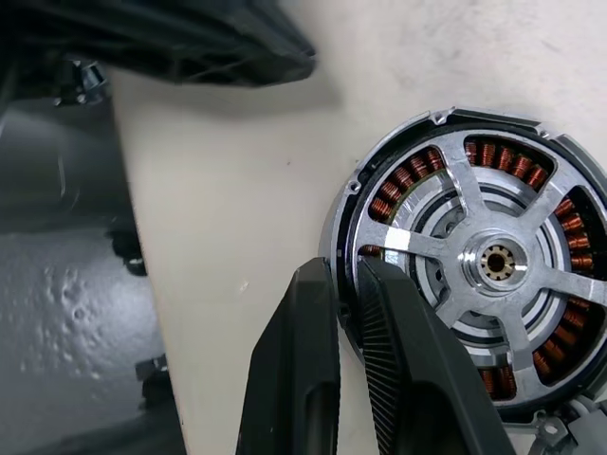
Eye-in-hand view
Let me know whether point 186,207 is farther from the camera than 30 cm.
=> no
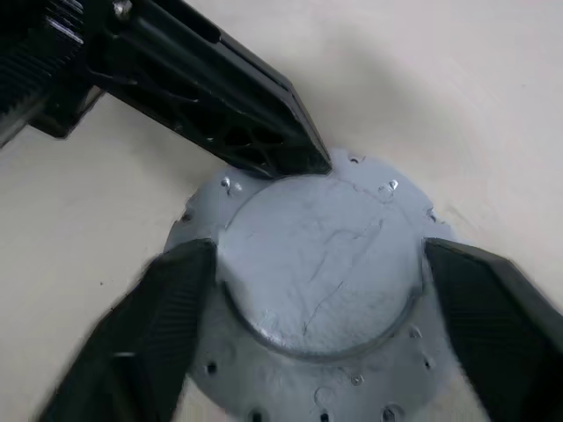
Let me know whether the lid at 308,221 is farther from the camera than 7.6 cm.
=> yes
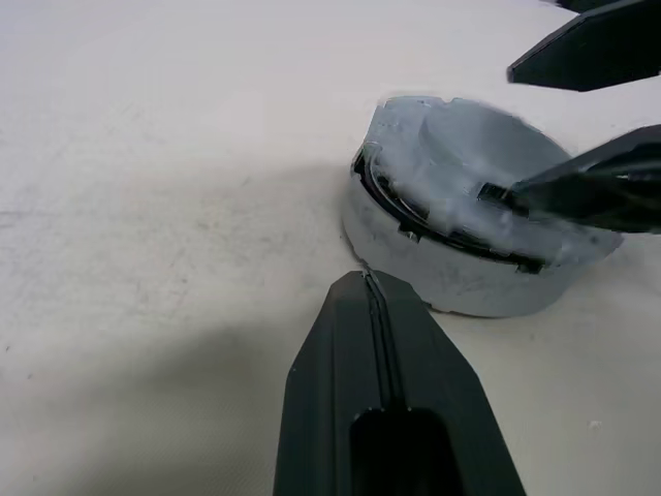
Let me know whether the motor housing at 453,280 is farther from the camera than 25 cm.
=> no
